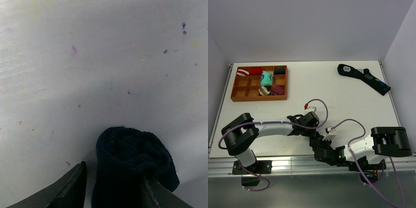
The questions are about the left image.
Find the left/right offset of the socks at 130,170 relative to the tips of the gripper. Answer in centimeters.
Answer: Laterally, the socks at 130,170 lies away from the gripper tips by 1.2 centimeters to the right.
